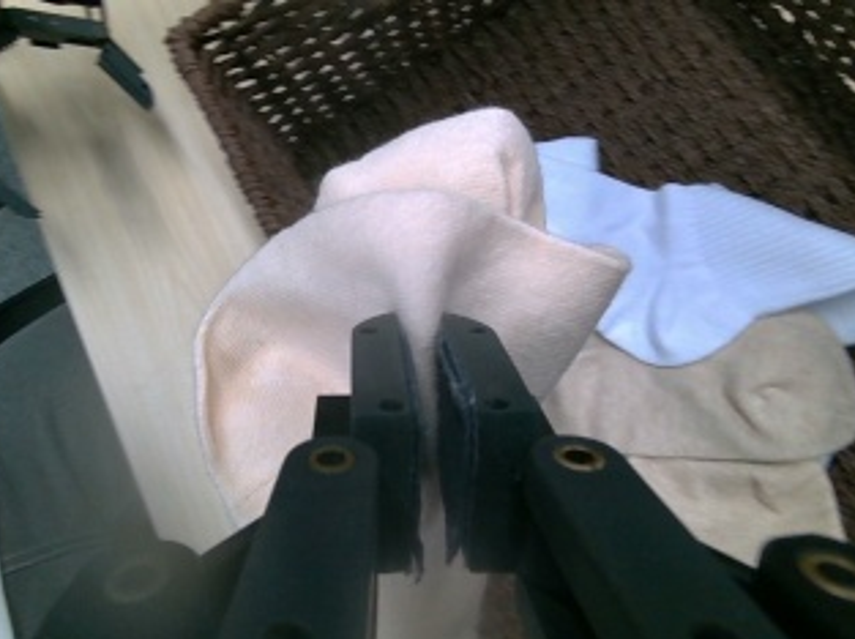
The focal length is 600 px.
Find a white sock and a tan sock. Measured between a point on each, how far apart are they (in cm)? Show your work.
White sock: pixel (744, 266), depth ≈ 26.2 cm
Tan sock: pixel (730, 410), depth ≈ 24.6 cm
Gap in the image plane ≈ 6.4 cm
Depth gap = 26.2 - 24.6 = 1.6 cm
Total distance = √(gap in the image plane² + depth gap²) = √(6.4² + 1.6²) = 6.6 cm
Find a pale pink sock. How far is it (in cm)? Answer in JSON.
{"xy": [402, 260], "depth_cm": 9.6}
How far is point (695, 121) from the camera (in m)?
0.301
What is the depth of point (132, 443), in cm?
35.0
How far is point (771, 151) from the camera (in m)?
0.289
